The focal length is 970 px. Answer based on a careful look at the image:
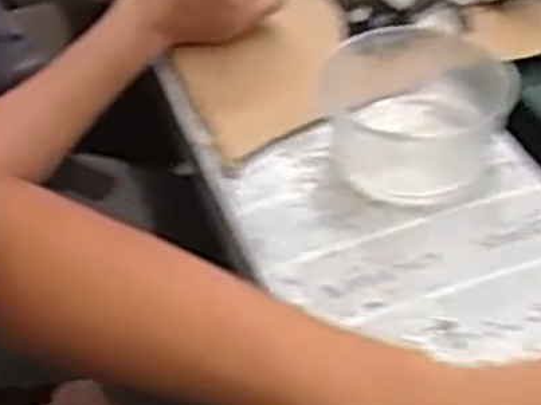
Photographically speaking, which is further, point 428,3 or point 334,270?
point 428,3

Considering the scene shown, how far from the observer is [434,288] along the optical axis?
1.852ft

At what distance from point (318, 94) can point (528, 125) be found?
144 mm

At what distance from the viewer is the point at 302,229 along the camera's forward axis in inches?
24.09

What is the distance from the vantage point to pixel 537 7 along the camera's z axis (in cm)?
77.9

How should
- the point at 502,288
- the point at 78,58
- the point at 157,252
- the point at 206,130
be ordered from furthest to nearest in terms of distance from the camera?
the point at 78,58
the point at 206,130
the point at 502,288
the point at 157,252

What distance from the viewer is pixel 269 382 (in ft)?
1.37

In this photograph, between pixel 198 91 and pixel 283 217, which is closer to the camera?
pixel 283 217

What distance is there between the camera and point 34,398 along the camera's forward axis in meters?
1.08

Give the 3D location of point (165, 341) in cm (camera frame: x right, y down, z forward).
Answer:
(-4.5, 6.0, 42.2)

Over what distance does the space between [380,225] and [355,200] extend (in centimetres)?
3.1

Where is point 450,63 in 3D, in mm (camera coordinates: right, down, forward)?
(123, -96, 671)

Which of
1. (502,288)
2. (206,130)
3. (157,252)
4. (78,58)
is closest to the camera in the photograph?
(157,252)

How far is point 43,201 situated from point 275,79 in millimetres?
324

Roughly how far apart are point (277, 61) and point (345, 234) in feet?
0.63

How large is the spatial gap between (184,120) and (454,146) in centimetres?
20.7

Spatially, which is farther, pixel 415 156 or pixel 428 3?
pixel 428 3

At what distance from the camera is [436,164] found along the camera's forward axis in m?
0.59

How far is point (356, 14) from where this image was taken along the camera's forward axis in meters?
0.77

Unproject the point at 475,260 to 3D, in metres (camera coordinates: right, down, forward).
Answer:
(0.119, 0.033, 0.583)

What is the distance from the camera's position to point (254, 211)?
0.63 metres

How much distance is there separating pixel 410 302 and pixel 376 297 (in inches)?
0.74

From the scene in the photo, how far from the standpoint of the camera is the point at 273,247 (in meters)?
0.60
